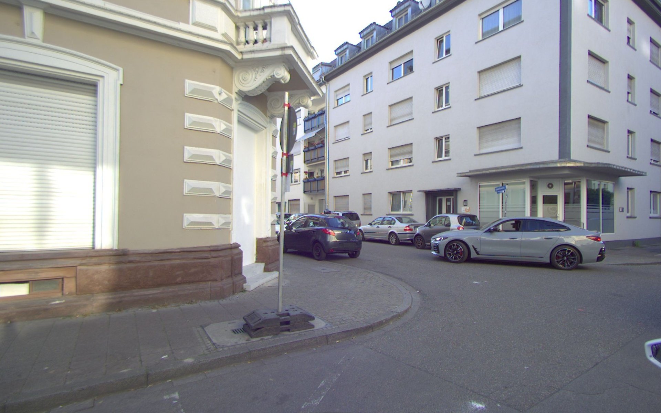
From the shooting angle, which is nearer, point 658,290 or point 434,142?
point 658,290

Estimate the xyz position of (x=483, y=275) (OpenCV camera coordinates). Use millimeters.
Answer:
(3682, 1563, 8297)

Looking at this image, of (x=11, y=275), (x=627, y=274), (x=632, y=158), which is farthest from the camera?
(x=632, y=158)

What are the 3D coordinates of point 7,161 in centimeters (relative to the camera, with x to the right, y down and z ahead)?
(-449, -63, 469)

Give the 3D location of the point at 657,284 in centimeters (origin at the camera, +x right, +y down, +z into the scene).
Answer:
(693, 154, 724)

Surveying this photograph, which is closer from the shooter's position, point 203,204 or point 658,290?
point 203,204

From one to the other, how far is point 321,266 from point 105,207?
5376 mm

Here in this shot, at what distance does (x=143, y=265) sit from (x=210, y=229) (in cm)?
115

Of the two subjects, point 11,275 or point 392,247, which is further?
point 392,247

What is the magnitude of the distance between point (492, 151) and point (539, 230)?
7362 mm

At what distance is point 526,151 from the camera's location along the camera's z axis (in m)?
14.9

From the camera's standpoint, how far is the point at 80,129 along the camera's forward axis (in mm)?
5133

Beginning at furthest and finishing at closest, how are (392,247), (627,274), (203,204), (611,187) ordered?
(611,187) > (392,247) > (627,274) > (203,204)

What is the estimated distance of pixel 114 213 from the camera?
5.10 m

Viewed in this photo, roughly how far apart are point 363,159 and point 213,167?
66.9ft

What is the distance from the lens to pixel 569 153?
1398 cm

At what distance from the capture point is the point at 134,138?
17.3ft

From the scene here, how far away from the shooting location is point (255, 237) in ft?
26.0

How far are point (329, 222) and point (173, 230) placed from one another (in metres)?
7.11

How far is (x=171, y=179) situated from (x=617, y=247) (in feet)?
57.6

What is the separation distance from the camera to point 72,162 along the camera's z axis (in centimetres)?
510

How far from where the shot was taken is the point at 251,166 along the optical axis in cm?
791

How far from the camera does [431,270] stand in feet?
29.5
